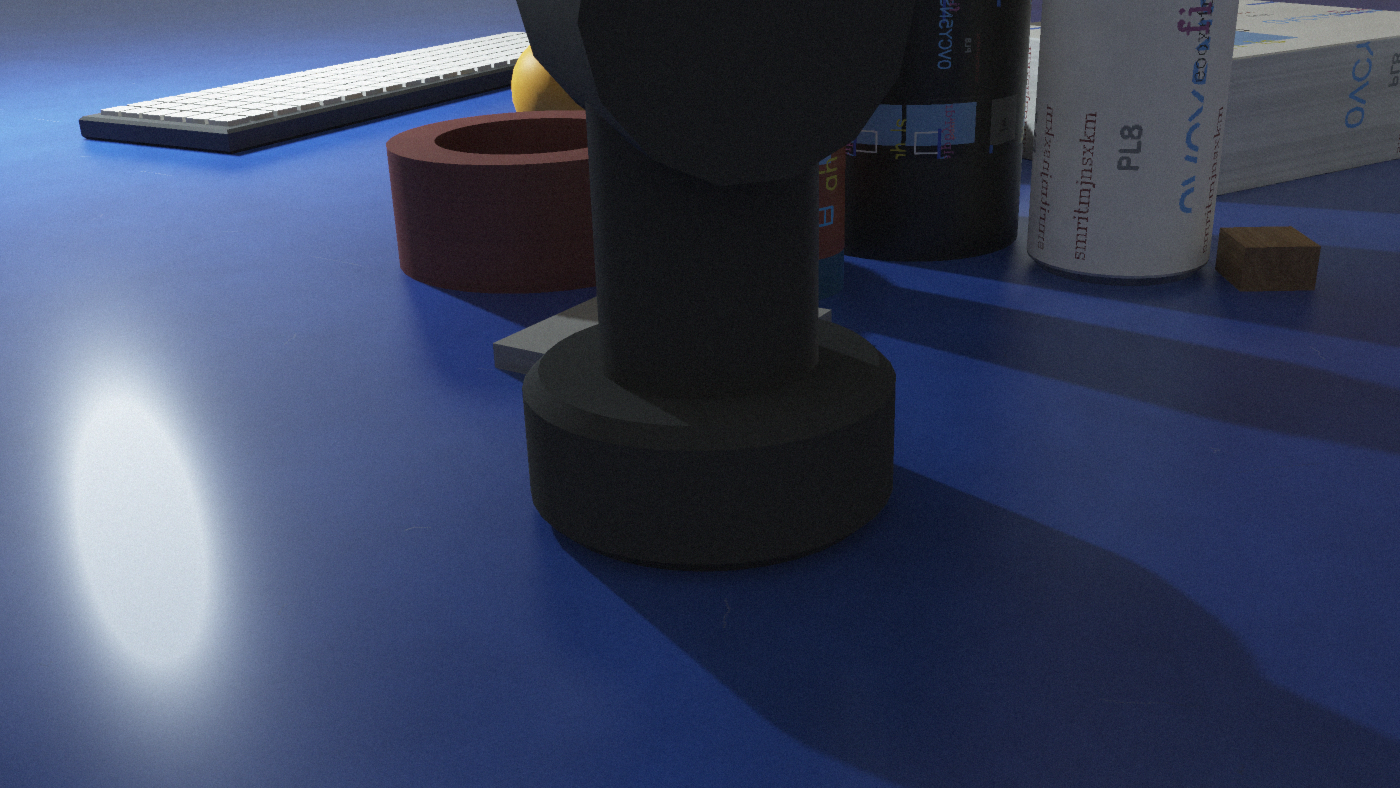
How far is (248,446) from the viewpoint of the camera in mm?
366

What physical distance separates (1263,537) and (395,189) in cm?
33.8

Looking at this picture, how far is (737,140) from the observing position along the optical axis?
26.3cm

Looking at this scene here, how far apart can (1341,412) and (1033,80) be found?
340 millimetres

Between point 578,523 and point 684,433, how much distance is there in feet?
0.118

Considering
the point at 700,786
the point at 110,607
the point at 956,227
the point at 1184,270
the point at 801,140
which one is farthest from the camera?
the point at 956,227

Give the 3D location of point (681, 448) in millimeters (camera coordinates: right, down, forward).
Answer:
(-4, 11, 280)

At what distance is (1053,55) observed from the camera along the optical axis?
46.7cm

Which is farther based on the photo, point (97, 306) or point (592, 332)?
point (97, 306)

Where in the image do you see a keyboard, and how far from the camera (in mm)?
(312, 98), 832 mm

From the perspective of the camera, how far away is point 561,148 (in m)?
0.566

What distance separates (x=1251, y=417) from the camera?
0.365 metres

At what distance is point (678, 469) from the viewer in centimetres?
28.1

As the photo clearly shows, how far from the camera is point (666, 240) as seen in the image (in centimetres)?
28.3

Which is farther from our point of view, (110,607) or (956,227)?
(956,227)

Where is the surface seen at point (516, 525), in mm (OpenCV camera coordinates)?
(-44, 31, 317)

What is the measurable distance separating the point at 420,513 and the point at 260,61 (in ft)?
3.053

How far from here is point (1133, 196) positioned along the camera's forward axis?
463 millimetres
